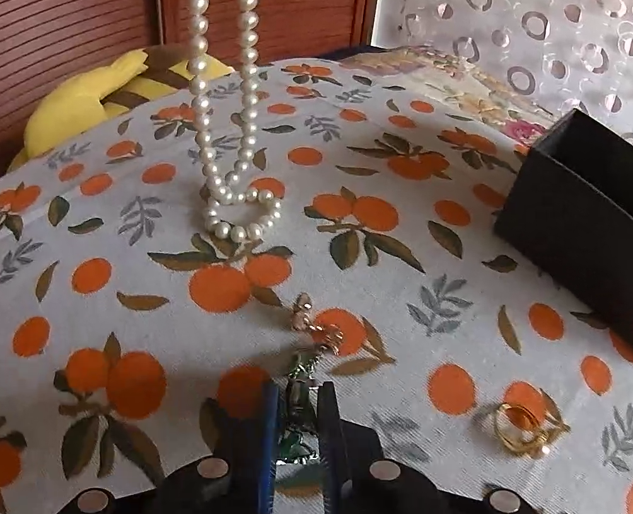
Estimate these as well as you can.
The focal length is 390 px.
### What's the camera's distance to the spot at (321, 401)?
The range from the camera to the spot at (321, 401) is 10.4 cm.

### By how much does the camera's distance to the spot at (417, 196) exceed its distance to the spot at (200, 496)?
Along the depth axis, the spot at (417, 196) lies beyond the spot at (200, 496) by 15.2 cm.

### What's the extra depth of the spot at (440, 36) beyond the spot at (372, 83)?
Relative to the camera, the spot at (440, 36) is deeper than the spot at (372, 83) by 148.4 cm.

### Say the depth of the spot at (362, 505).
In camera coordinates, the spot at (362, 505) has a depth of 6.8 cm.

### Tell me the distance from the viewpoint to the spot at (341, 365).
Seen from the camera, the spot at (341, 365) lies at a depth of 13.9 cm.

